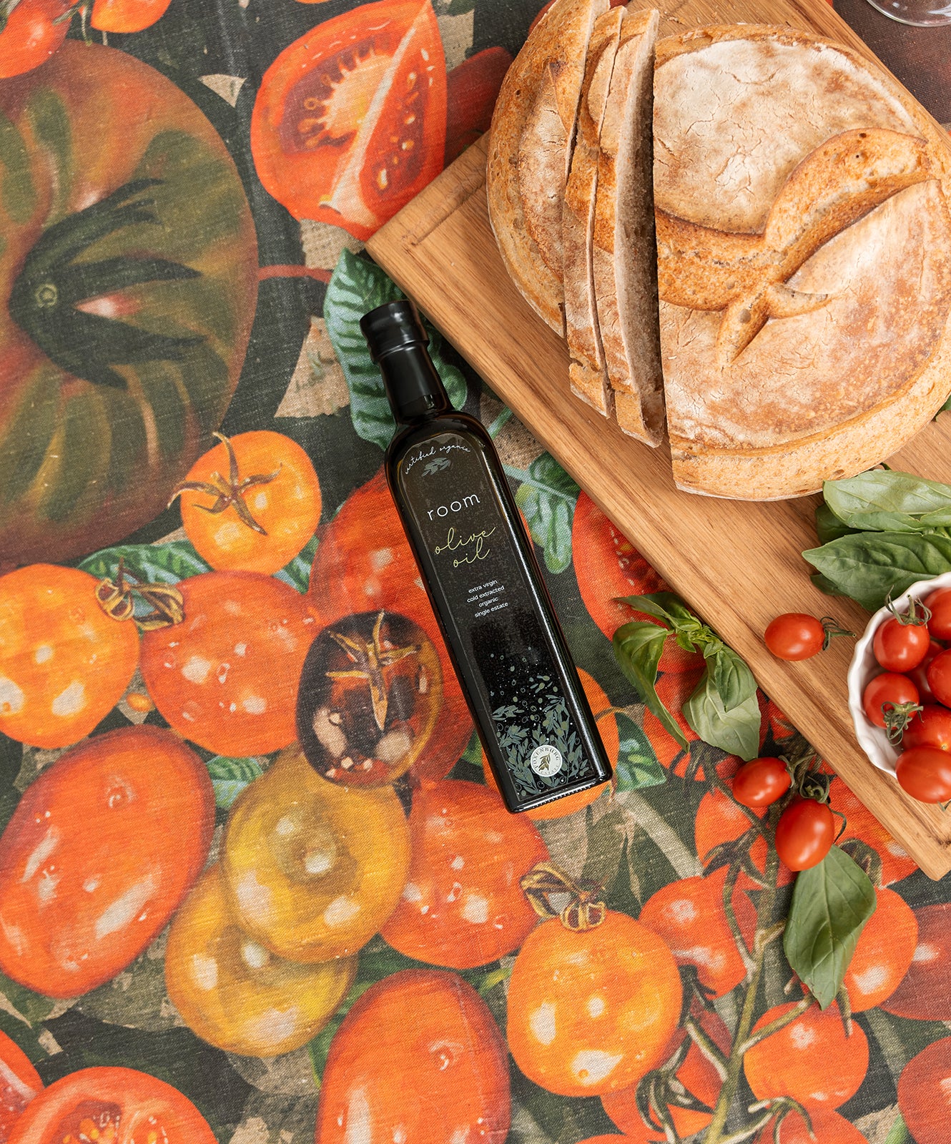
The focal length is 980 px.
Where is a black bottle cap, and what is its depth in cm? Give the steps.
Location: (392, 329)
Edges: (363, 335), (421, 320)
Apparent span = sqrt((421 - 363)^2 + (335 - 320)^2) = 60 px
True span ≈ 3.0 cm
Depth = focal length * true span / apparent span = 980 * 3.0 / 60 = 49.0 cm
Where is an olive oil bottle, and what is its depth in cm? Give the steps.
Location: (481, 577)
Edges: (385, 306), (560, 796)
Apparent span = sqrt((560 - 385)^2 + (796 - 306)^2) = 520 px
True span ≈ 27.2 cm
Depth = focal length * true span / apparent span = 980 * 27.2 / 520 = 51.3 cm
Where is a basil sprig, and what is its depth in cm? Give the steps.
Location: (716, 684)
Edges: (624, 598), (758, 753)
Apparent span = sqrt((758 - 624)^2 + (753 - 598)^2) = 205 px
True span ≈ 11.1 cm
Depth = focal length * true span / apparent span = 980 * 11.1 / 205 = 53.1 cm
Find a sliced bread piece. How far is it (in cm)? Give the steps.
Location: (630, 236)
Edges: (626, 13), (633, 435)
Apparent span = sqrt((633 - 626)^2 + (435 - 13)^2) = 422 px
True span ≈ 20.7 cm
Depth = focal length * true span / apparent span = 980 * 20.7 / 422 = 48.1 cm
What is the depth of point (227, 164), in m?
0.567
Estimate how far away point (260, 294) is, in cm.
56.5
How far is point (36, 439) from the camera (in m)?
0.566
